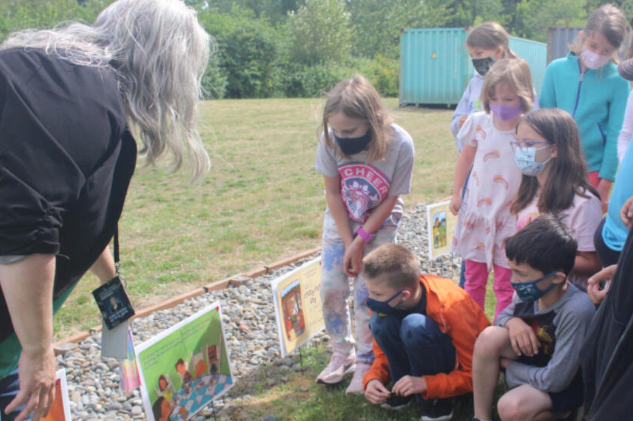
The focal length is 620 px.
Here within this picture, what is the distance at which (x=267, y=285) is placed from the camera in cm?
527

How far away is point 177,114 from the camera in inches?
78.3

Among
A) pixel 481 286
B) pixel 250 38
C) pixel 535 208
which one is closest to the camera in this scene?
pixel 535 208

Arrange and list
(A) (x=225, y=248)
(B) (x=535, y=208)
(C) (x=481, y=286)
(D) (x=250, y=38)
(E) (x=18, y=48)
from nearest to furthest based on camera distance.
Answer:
(E) (x=18, y=48)
(B) (x=535, y=208)
(C) (x=481, y=286)
(A) (x=225, y=248)
(D) (x=250, y=38)

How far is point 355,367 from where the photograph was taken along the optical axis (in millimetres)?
3619

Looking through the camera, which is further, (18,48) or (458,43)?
(458,43)

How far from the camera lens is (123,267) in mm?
5887

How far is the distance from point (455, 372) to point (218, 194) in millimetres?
6609

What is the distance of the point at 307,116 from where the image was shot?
63.6 feet

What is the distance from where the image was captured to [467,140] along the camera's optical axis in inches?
157

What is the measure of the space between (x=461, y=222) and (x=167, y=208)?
5472mm

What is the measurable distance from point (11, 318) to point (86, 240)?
0.28 m

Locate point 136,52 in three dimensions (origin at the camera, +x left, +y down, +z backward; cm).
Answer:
(52, -46, -189)

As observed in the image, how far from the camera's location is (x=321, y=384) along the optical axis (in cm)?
364

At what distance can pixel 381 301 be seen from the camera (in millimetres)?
3090

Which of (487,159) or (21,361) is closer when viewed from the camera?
(21,361)

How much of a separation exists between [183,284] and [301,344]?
6.14 ft

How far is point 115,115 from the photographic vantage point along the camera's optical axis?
1730mm

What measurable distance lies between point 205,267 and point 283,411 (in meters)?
2.65

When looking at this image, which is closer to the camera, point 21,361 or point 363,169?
point 21,361

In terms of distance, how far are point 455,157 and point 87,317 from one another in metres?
8.33

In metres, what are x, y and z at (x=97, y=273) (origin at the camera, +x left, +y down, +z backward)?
(0.82, 0.24, -2.40)

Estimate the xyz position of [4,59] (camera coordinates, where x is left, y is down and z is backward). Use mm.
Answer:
(792, -384, -1667)
